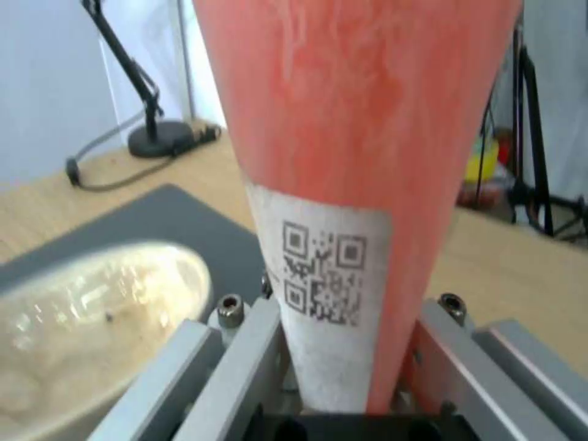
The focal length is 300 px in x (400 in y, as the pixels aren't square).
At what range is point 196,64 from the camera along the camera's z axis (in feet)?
2.44

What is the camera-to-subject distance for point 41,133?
3.020 feet

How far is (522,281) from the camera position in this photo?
1.138 feet

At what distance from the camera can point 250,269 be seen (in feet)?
1.15

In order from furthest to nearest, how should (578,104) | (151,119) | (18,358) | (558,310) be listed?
(578,104), (151,119), (558,310), (18,358)

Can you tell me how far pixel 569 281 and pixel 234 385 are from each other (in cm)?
44.4

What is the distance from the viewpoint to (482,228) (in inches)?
16.32

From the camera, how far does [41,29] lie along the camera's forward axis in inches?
33.88

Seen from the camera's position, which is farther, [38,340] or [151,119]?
[151,119]

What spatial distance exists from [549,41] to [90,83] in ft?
7.86

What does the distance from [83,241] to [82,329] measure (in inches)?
6.11

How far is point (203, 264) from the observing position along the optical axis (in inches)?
11.58

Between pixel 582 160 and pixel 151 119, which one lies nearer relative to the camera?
pixel 151 119

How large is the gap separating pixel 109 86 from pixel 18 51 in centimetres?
24.0

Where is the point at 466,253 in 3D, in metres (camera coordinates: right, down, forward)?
(0.223, 0.032, 0.381)

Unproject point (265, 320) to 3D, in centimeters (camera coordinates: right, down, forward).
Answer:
(-0.8, 2.1, 8.2)

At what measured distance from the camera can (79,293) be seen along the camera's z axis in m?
0.28

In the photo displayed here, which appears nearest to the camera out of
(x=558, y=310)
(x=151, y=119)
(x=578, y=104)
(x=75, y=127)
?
(x=558, y=310)

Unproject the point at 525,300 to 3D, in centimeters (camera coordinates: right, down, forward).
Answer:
(25.9, 6.8, 32.8)

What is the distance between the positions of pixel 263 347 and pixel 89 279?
281 millimetres

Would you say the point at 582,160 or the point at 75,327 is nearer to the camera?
the point at 75,327

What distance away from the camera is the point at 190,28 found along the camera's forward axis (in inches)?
28.44

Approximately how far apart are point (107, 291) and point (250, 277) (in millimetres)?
142
